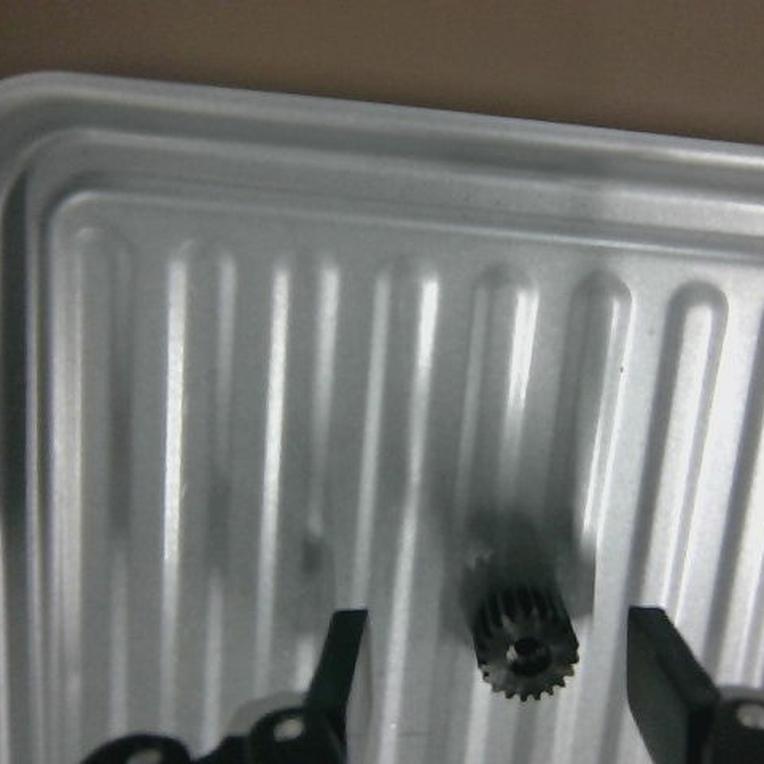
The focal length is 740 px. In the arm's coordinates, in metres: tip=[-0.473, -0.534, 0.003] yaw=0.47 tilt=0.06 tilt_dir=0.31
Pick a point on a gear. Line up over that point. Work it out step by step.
Gear: at (526, 640)
Going straight down, the gripper lands at: (497, 648)
Error right in the picture ≈ 0.006 m
Error up in the picture ≈ 0.005 m
Picture right, in the arm's axes = (cos(yaw), sin(yaw)) = (cos(0.47), sin(0.47)) = (0.892, 0.453)
Picture up, in the arm's axes = (-sin(yaw), cos(yaw)) = (-0.453, 0.892)
Move = error right × picture right + error up × picture up = 0.006 × (0.892, 0.453) + 0.005 × (-0.453, 0.892) = (0.003, 0.007) m
Goal = tip + move = (-0.473, -0.534) + (0.003, 0.007) = (-0.470, -0.527) m
Distance to move = √(0.003² + 0.007²) = 0.008 m
Lined up already (within 0.02 m)? 0.008 < 0.02, so yes
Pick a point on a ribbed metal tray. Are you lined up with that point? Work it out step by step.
Ribbed metal tray: at (277, 354)
Going straight down, the gripper lands at: (497, 648)
Error right in the picture ≈ -0.044 m
Error up in the picture ≈ 0.066 m
Picture right, in the arm's axes = (cos(yaw), sin(yaw)) = (cos(0.47), sin(0.47)) = (0.892, 0.453)
Picture up, in the arm's axes = (-sin(yaw), cos(yaw)) = (-0.453, 0.892)
Move = error right × picture right + error up × picture up = -0.044 × (0.892, 0.453) + 0.066 × (-0.453, 0.892) = (-0.069, 0.039) m
Goal = tip + move = (-0.473, -0.534) + (-0.069, 0.039) = (-0.542, -0.495) m
Distance to move = √((-0.069)² + 0.039²) = 0.079 m
Lined up (within 0.02 m)? 0.079 ≥ 0.02, so no
